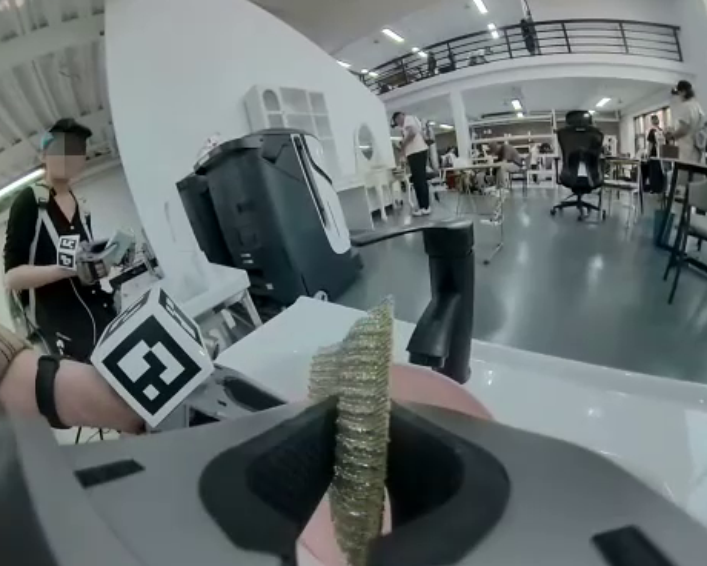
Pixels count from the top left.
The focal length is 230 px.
**depth from camera for the spot at x=369, y=289
(Unit: millimeters) Answer in a sentence.**
Relative to the camera, the spot at x=369, y=289 sits at a depth of 1533 millimetres.

**In this picture, how far from the camera is the spot at x=512, y=337, in millimeters? Answer in a sentence.**
Along the camera's viewing axis, the spot at x=512, y=337 is 909 millimetres out.

**whats closer to the camera the spot at x=385, y=123 or the spot at x=228, y=148
Answer in a sentence.**
Between the spot at x=385, y=123 and the spot at x=228, y=148, the lens is nearest to the spot at x=228, y=148.

**Is the spot at x=214, y=166 nearer the camera than the spot at x=283, y=89 is?**
yes

**Guess how far the spot at x=291, y=226 is from the lens. (Unit: millimeters) Answer in a sentence.**
The distance from the camera to the spot at x=291, y=226 is 1169 millimetres.

